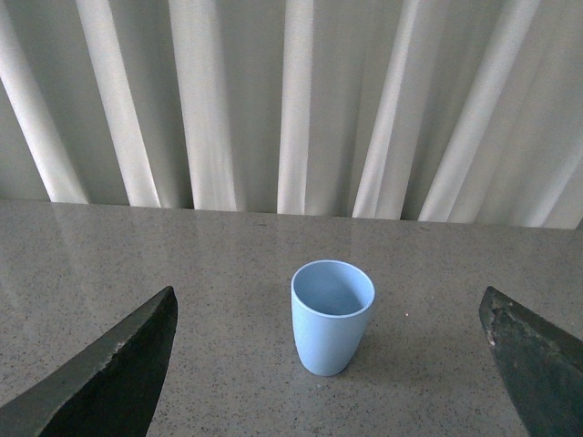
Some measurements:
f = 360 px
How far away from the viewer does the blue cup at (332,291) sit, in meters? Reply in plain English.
The blue cup at (332,291) lies at roughly 0.396 m from the camera.
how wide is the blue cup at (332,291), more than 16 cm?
nope
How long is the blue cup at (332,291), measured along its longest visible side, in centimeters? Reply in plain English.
End to end, the blue cup at (332,291) spans about 11.7 cm.
